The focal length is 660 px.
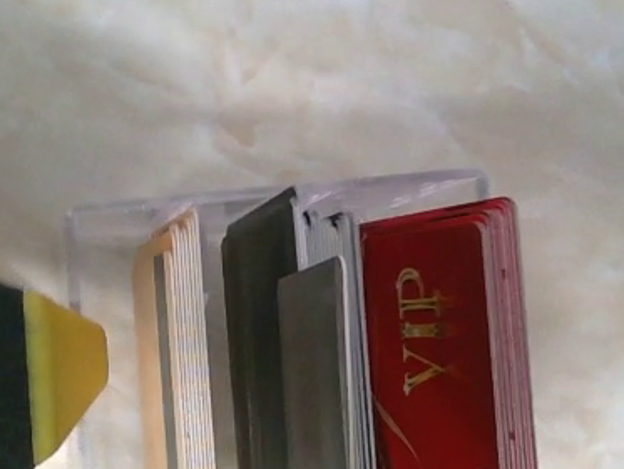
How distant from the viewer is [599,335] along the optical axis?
8.23 inches

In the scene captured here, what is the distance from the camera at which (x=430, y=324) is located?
142 millimetres

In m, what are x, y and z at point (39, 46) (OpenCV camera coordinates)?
(-0.085, -0.058, 0.215)

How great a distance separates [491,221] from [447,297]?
1.8 cm

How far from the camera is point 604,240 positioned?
0.698 ft

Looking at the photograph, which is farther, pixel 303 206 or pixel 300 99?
pixel 300 99

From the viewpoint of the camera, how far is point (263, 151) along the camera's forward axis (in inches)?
8.40

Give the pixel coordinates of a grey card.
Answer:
(317, 369)

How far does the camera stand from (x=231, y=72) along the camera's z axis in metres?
0.216

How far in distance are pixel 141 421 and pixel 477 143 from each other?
0.455 feet

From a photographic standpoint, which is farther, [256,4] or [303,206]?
[256,4]

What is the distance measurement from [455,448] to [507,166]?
10.8 centimetres

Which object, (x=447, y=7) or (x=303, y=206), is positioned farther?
(x=447, y=7)

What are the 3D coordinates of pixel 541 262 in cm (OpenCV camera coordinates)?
(7.5, 0.9, 21.1)

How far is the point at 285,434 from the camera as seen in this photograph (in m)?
0.146

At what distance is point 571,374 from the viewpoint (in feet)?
0.681

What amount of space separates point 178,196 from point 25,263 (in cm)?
5.1

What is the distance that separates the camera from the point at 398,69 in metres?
0.217
